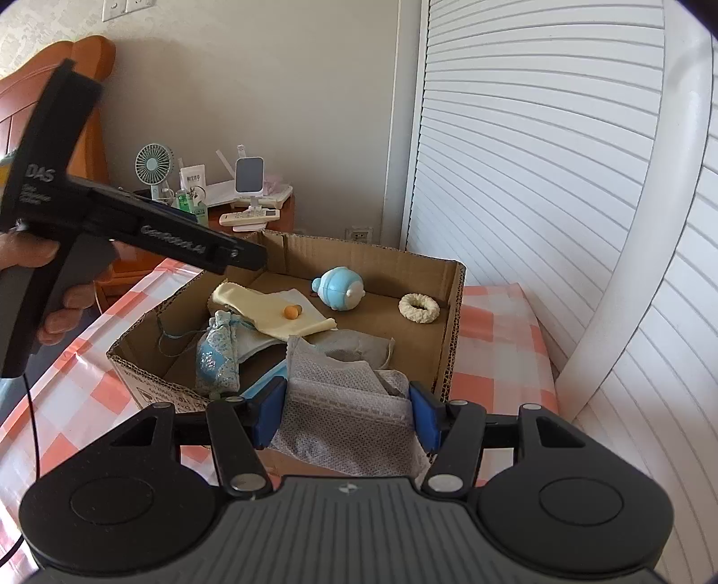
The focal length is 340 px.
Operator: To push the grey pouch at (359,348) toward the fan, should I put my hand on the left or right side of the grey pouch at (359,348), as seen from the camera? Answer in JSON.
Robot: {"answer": "right"}
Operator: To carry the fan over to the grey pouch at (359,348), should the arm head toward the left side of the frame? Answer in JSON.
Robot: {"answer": "no"}
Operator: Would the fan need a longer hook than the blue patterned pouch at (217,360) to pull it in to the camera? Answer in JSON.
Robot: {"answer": "yes"}
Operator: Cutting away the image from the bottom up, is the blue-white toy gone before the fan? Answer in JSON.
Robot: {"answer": "yes"}
